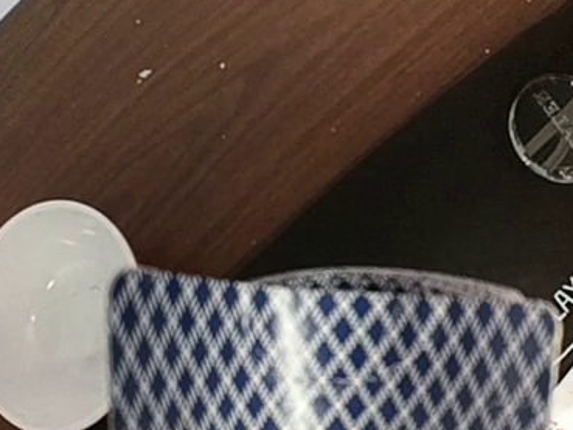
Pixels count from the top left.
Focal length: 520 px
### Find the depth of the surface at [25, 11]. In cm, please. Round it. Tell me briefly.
I'd estimate 38 centimeters.

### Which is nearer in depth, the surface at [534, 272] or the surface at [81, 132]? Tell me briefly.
The surface at [534, 272], I think.

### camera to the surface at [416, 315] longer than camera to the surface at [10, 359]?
No.

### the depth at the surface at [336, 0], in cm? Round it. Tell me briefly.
I'd say 31 centimeters.

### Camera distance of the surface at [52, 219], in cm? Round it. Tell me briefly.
About 26 centimeters from the camera.

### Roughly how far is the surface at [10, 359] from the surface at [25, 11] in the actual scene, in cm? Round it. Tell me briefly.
Estimated: 29 centimeters.

